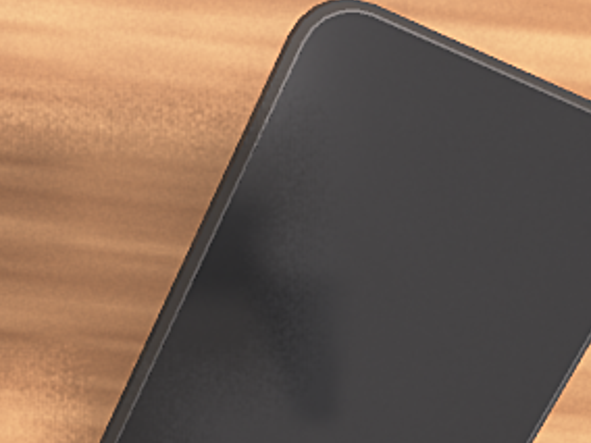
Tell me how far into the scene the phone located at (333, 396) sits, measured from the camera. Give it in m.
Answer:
0.215
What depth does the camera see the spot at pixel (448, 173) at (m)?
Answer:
0.208
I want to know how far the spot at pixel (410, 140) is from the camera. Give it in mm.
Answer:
206
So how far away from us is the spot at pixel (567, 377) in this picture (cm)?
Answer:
22.1
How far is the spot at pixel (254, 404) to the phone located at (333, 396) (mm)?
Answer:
15
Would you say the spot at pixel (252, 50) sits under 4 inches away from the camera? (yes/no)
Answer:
No.
